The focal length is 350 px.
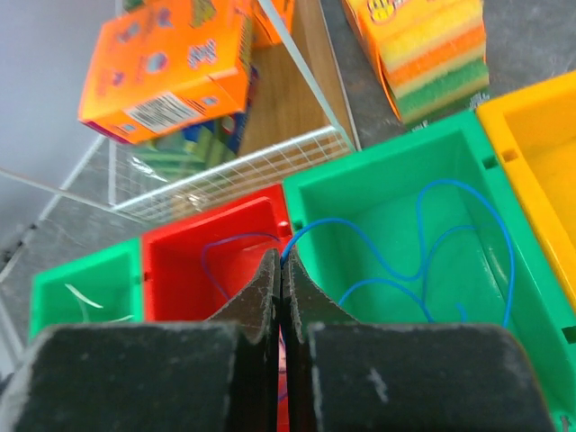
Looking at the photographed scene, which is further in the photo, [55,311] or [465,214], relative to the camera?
[55,311]

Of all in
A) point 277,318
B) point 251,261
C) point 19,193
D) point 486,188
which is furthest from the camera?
point 19,193

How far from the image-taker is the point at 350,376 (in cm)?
3.1

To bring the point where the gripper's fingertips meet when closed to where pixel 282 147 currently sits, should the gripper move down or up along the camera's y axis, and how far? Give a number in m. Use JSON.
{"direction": "up", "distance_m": 0.064}

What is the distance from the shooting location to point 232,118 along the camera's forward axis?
32.2 centimetres

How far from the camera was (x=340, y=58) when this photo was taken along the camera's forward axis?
0.337m

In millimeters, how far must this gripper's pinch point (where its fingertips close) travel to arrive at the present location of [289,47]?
96

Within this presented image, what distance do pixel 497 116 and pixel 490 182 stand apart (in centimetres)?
3.7

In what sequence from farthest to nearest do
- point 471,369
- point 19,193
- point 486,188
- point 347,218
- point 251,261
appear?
point 19,193 → point 251,261 → point 347,218 → point 486,188 → point 471,369

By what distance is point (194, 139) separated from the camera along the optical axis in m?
0.281

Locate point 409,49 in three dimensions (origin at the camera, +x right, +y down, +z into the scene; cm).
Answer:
(8.7, -11.8, 24.7)

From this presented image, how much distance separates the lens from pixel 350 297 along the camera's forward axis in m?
0.258

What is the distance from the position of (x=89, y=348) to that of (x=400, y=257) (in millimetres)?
251

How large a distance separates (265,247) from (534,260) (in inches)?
7.74

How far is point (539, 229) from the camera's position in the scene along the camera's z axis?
0.539ft

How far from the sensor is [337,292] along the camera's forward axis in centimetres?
22.6

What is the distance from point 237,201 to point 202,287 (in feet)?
0.324

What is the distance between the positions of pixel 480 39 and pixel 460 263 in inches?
6.25

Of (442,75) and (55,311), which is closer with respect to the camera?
(442,75)

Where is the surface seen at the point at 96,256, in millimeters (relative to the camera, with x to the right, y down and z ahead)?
(-152, 32, 280)

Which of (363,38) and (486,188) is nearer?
(486,188)

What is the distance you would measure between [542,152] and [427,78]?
9.5 cm

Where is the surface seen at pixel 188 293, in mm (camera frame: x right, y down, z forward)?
(-78, 61, 279)

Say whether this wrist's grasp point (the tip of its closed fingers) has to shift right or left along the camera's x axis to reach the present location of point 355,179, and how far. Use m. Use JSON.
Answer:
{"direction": "right", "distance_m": 0.046}

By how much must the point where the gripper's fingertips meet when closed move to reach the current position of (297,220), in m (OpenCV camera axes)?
(0.009, -0.016, 0.069)

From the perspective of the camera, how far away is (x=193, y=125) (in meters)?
0.282

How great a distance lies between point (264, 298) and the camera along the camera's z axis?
0.309 ft
